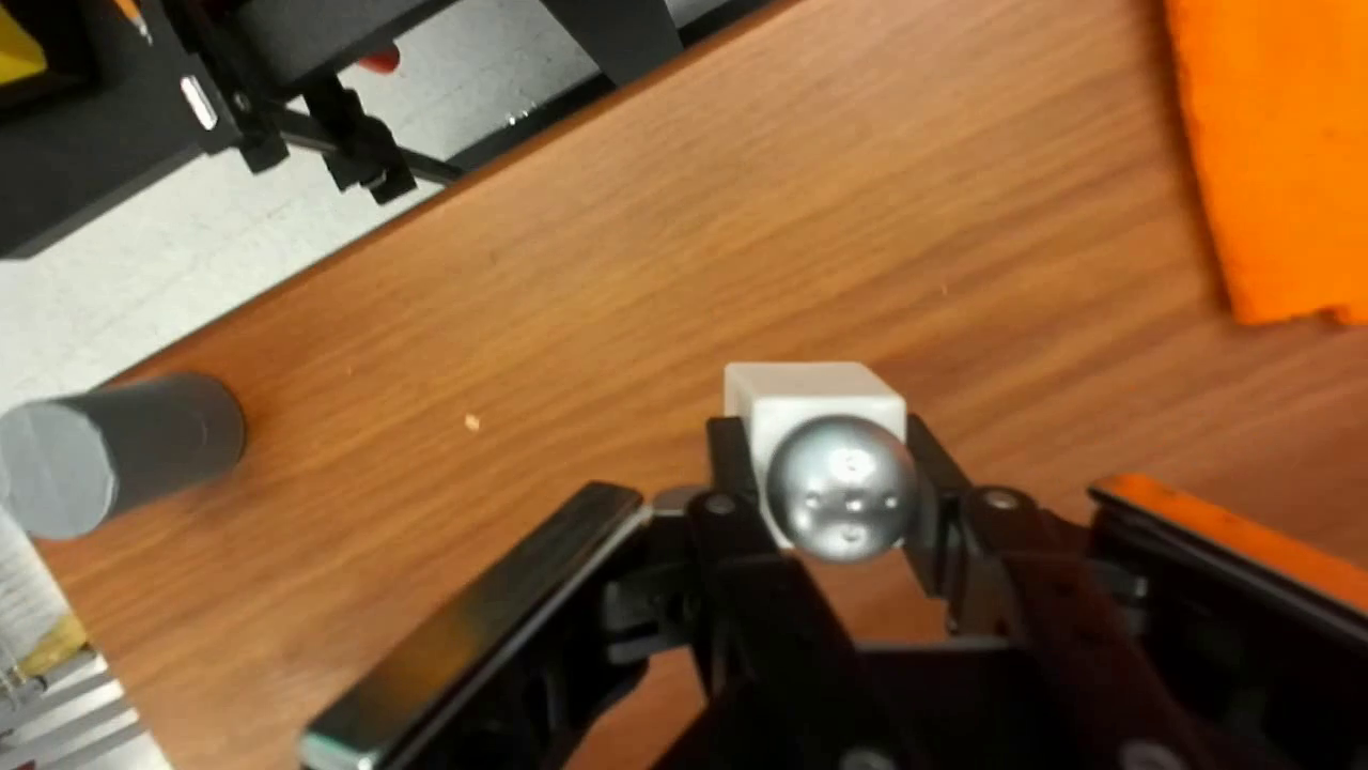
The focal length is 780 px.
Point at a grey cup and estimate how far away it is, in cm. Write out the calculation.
Location: (160, 448)
Edge pixels: (108, 388), (131, 509)
Span in pixels = √((131 − 108)² + (509 − 388)²) = 123 px
Physical span ≈ 3.9 cm
Distance from the camera = focal length × physical span ÷ span in pixels = 780 × 3.9 ÷ 123 = 24.7 cm
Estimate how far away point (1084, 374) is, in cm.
26.0
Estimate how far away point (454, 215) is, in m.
0.269
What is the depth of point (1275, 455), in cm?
25.8
